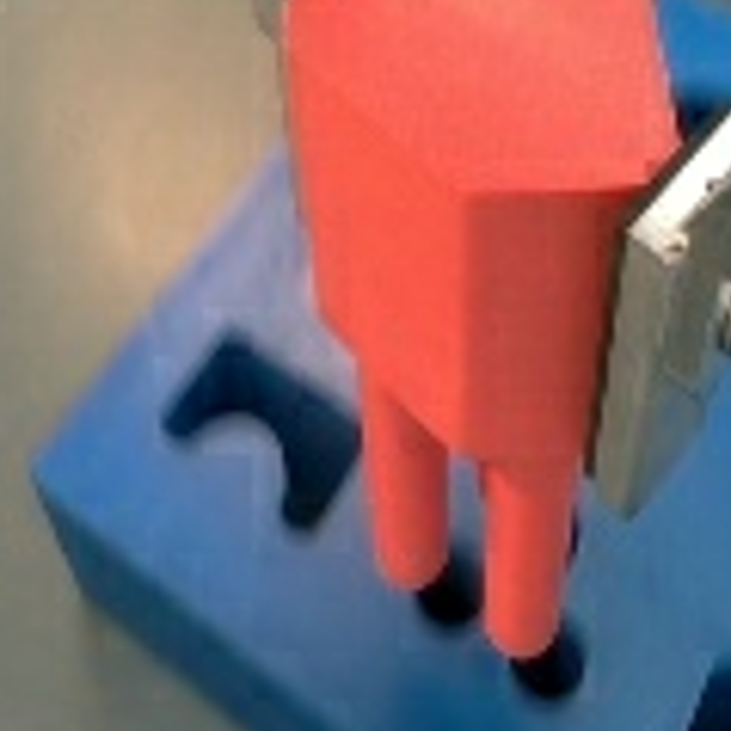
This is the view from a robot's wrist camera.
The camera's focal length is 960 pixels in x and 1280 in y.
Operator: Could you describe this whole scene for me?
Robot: A bright red-orange piece with two rounded prongs is held just above a blue board with dark openings in it. Part of a grey metallic gripper shows at the right edge, and a blurry beige-grey surface lies underneath. The picture is a fairly soft, low-resolution close-up.
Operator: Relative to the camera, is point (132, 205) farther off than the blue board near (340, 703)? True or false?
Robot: True
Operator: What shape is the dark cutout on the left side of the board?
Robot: It is an angular, bracket-like shape with a rounded notch curving into one side.
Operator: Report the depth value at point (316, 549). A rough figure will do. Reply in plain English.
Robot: Point (316, 549) appears at a camera distance of 236 mm.
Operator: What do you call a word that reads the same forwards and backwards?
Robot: A palindrome
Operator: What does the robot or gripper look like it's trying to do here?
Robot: It seems to be lining up a two-pronged piece with a pair of holes, as if to plug it in.
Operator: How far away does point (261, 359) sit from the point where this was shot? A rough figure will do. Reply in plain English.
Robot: The z-distance from the camera to point (261, 359) is 269 mm.
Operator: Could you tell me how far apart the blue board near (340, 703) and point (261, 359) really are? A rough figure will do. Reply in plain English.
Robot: The vector from the blue board near (340, 703) to point (261, 359) has a length of 82 mm.
